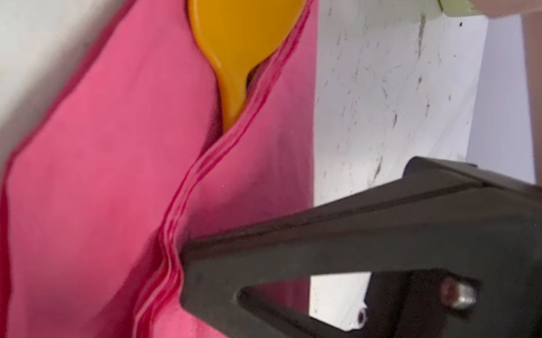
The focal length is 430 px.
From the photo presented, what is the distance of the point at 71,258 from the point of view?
83 millimetres

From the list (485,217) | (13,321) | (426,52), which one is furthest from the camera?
(426,52)

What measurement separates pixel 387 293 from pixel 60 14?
10.8 centimetres

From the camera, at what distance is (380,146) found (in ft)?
0.975

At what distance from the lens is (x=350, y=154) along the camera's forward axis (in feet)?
0.813

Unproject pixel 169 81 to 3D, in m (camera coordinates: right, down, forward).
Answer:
(-0.026, -0.020, 0.108)

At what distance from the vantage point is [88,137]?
0.278 ft

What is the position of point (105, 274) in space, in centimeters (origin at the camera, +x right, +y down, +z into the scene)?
(-3.7, 2.2, 9.1)

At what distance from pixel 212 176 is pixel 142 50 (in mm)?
41

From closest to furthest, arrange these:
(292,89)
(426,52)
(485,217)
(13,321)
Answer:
(13,321)
(485,217)
(292,89)
(426,52)

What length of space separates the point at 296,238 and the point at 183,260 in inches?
1.17

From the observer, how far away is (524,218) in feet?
0.342

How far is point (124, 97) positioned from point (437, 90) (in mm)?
376

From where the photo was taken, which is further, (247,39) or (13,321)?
(247,39)

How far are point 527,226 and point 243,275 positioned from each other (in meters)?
0.059

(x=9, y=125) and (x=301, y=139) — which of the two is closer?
(x=9, y=125)

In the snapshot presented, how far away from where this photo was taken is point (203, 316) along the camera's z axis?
11.3 cm

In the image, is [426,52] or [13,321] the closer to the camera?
[13,321]

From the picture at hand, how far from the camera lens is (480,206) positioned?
0.112 m

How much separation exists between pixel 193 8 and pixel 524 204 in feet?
0.273

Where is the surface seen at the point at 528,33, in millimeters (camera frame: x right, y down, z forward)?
(62, -31, 138)

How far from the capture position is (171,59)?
0.354 ft

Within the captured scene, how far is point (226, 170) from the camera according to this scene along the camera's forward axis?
0.426ft
